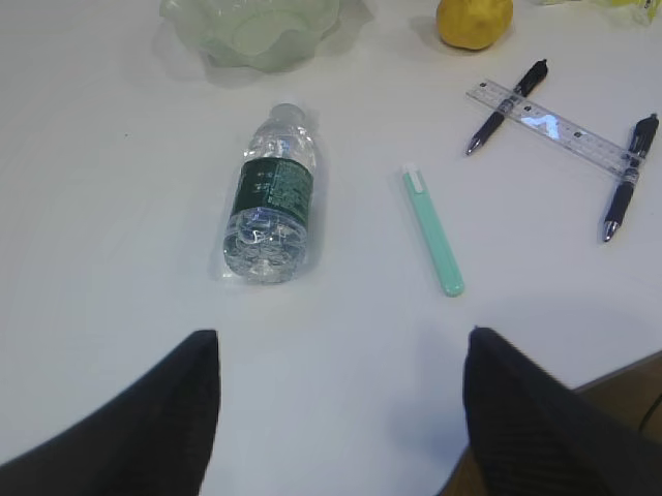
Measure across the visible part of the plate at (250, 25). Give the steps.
Actual size ~ 15.5 cm
Edge pixels: (179, 36), (325, 36)
Size in pixels = 325 - 179 = 146 px
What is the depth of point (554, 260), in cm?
37.7
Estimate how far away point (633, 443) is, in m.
0.074
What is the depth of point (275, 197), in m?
0.369
